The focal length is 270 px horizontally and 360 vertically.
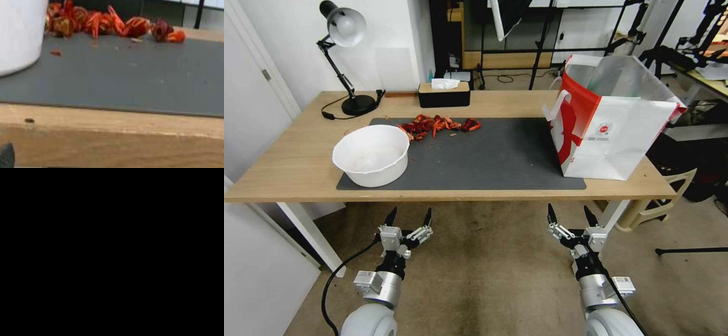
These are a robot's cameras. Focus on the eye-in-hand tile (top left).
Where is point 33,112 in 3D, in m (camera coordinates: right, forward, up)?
(-0.053, 0.179, -0.015)

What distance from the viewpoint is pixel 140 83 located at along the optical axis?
0.880 feet

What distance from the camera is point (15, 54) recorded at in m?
0.220

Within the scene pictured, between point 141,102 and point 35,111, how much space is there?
88 mm

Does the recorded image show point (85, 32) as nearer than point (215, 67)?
No

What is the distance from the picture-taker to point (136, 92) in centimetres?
24.3

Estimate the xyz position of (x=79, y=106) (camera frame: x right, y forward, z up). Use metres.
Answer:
(-0.024, 0.198, -0.013)

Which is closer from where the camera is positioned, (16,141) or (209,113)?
(16,141)

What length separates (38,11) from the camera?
0.767ft

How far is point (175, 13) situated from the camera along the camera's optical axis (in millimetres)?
2893

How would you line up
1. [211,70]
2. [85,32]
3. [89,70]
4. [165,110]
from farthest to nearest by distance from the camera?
[85,32] > [211,70] > [89,70] > [165,110]

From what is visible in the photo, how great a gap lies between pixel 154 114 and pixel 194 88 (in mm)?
90

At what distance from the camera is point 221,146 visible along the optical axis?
0.194 metres

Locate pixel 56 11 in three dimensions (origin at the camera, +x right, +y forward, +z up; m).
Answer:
(-0.097, 0.477, 0.095)

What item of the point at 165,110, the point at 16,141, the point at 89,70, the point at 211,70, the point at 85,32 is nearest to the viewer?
the point at 16,141

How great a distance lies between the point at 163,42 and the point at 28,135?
0.396 meters

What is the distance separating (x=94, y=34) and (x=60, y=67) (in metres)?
0.196

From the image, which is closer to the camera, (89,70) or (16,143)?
(16,143)

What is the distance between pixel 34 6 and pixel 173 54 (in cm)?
25.8

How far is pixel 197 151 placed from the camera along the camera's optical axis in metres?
0.191

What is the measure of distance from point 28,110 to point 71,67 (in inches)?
4.33

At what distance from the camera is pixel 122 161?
18.1 centimetres

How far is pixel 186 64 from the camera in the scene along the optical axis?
37.5 centimetres
